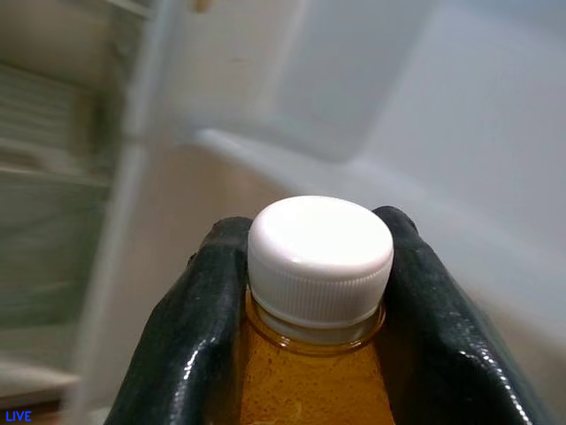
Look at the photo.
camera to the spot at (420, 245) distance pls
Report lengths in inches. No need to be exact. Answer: 3 inches.
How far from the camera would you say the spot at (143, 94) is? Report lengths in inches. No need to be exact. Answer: 10 inches.
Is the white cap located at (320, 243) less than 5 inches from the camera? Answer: Yep.
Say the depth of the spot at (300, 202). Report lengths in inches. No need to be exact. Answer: 3 inches.
